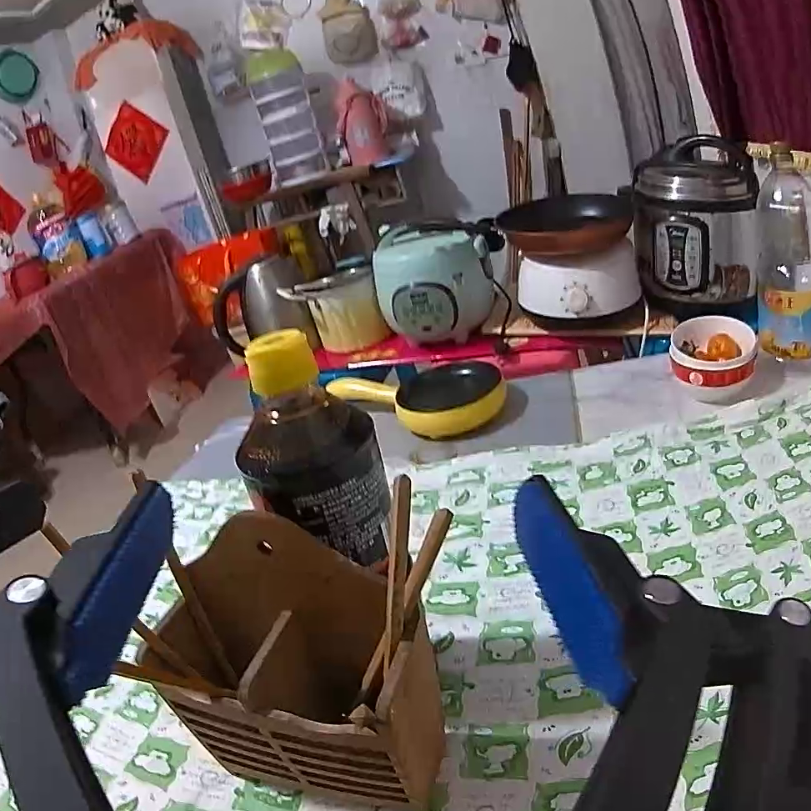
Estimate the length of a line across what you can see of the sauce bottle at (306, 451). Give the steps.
Real size ≈ 7.0 cm
Edges: (239, 469), (374, 435)
Apparent size = sqrt((374 - 239)^2 + (469 - 435)^2) = 139 px
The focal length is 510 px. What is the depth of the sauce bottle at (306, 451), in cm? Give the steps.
Depth = focal length * real size / apparent size = 510 * 7.0 / 139 = 25.7 cm
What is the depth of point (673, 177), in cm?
69.1
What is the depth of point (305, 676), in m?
0.241
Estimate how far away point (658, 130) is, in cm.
171.2
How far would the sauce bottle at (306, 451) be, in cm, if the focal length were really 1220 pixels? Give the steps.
Depth = focal length * real size / apparent size = 1220 * 7.0 / 139 = 61.4 cm
